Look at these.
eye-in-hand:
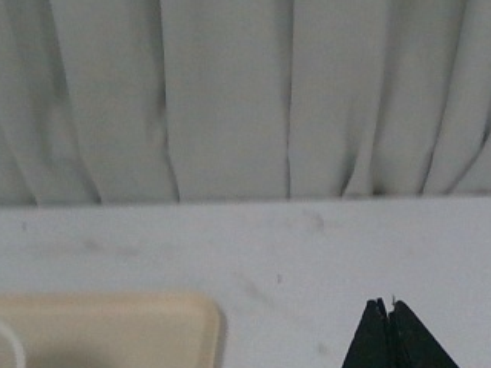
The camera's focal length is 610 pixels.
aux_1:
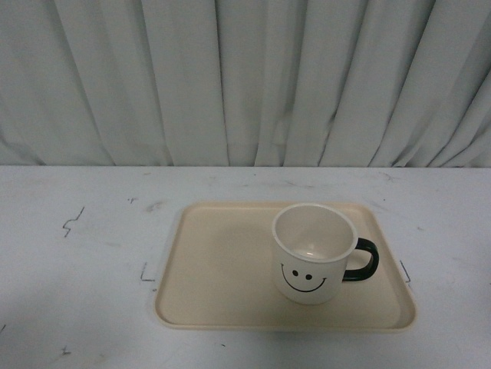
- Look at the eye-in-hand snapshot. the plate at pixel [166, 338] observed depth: 0.432 m.
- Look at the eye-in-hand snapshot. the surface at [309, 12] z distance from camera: 0.431 m.
